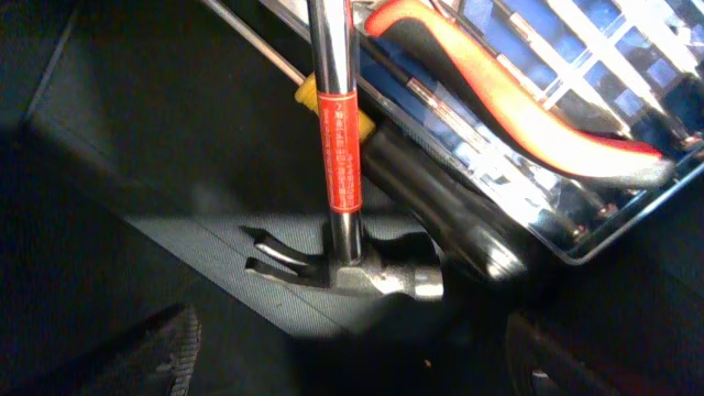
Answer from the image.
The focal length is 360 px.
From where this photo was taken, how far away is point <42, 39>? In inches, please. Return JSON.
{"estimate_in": 4.4}

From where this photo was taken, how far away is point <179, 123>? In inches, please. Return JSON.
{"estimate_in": 4.7}

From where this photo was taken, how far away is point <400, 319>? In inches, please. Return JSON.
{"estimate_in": 5.6}

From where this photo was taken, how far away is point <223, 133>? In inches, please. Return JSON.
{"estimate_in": 4.7}

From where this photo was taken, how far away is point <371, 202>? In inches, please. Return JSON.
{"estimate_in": 4.9}

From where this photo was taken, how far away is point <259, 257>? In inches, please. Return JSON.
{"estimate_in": 5.3}

